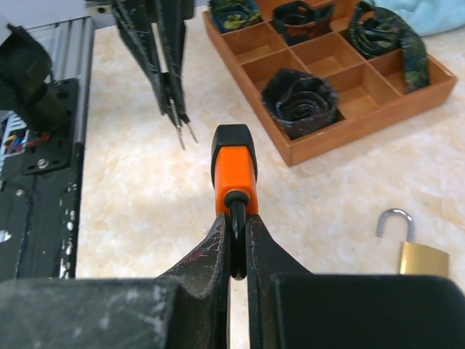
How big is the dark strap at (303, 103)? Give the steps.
Actual size ~ 9.6 cm
Edge pixels: (277, 72), (323, 127)
Apparent size = sqrt((323 - 277)**2 + (127 - 72)**2) = 72 px
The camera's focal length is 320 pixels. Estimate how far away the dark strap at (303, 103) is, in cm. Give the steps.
Distance from the camera = focal length * actual size / apparent size = 320 * 9.6 / 72 = 42.7 cm
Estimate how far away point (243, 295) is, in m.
0.35
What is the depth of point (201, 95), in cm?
52.2
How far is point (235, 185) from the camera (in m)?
0.14
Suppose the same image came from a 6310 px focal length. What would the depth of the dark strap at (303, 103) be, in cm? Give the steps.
Distance from the camera = focal length * actual size / apparent size = 6310 * 9.6 / 72 = 841.3 cm
